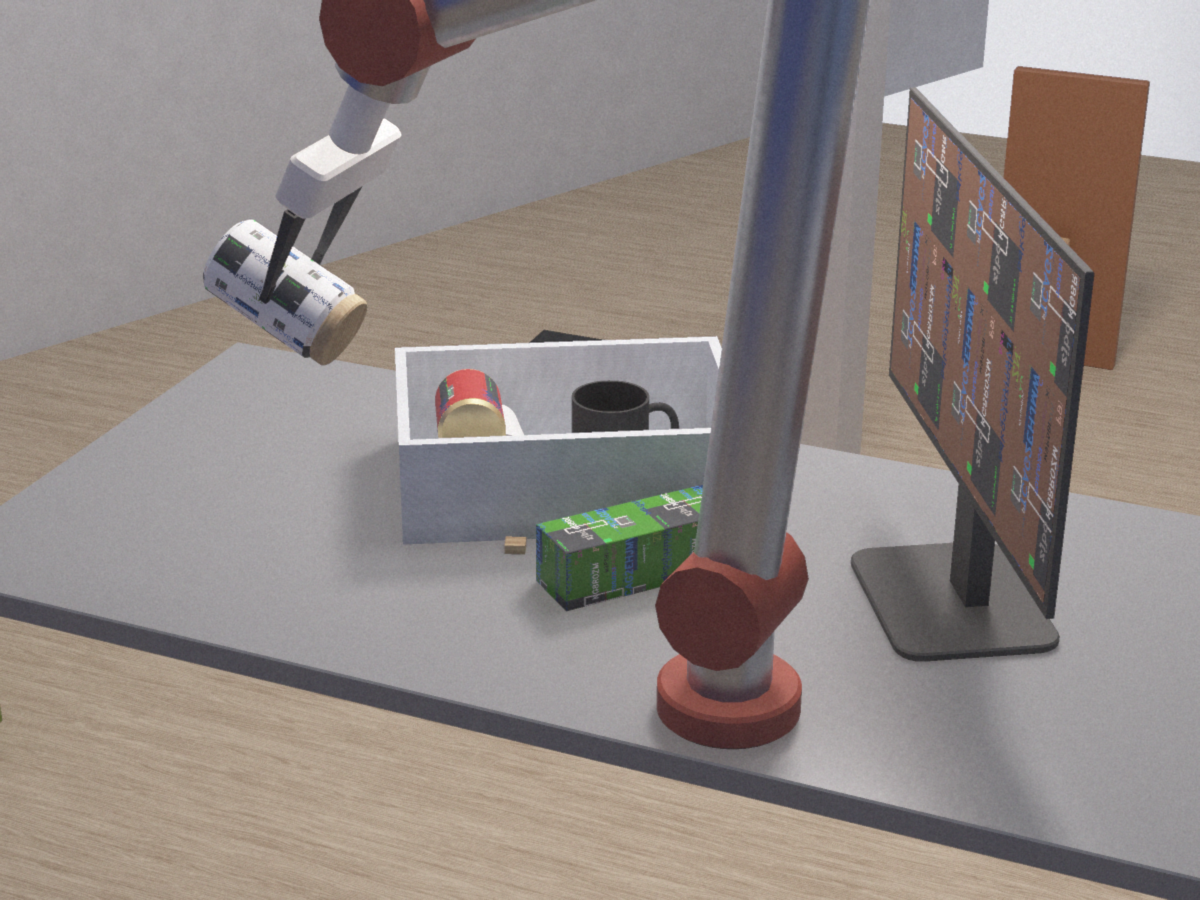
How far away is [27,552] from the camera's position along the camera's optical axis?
7.441 feet

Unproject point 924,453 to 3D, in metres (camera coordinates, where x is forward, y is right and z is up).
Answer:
(4.633, 0.712, -0.008)

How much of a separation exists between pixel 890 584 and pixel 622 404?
0.41 metres

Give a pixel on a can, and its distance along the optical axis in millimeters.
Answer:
(469, 406), 2270 millimeters

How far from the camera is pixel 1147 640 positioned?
2.12m

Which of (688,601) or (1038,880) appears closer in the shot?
(688,601)

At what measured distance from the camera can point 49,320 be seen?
16.768 feet

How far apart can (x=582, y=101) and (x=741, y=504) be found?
14.372ft

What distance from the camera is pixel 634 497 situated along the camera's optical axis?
2292 millimetres

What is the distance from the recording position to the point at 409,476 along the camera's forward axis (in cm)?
225.3

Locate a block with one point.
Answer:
[515, 545]

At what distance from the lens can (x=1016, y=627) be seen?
2120mm

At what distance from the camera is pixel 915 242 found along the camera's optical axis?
2.22 meters

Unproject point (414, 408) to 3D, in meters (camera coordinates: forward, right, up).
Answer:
(2.492, -0.219, 0.049)

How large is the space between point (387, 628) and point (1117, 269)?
3.20 metres

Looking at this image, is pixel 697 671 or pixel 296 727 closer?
pixel 697 671

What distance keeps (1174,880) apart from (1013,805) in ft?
0.50

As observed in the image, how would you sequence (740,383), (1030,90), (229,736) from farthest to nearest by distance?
(1030,90), (229,736), (740,383)

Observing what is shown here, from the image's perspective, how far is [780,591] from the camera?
191.1 cm
